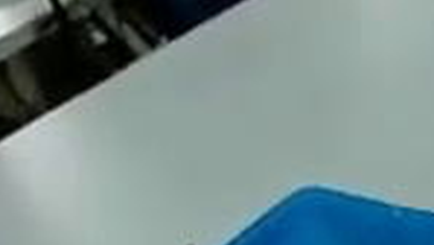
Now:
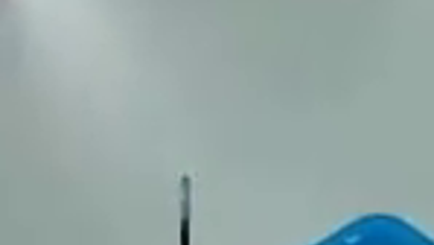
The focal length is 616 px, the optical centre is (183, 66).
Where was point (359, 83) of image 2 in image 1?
[297, 137]
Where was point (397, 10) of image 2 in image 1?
[321, 80]
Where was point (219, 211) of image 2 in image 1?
out of view
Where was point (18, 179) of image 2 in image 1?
out of view
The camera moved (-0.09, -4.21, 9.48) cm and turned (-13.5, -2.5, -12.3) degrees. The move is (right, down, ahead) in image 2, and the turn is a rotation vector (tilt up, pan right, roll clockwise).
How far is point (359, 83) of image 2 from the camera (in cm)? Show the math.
In image 1: (297, 137)
Lens distortion: too large to triangulate
Depth by eye ≈ 34.2 cm
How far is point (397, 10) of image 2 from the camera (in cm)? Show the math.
In image 1: (321, 80)
Lens distortion: too large to triangulate
Depth by eye ≈ 41.3 cm
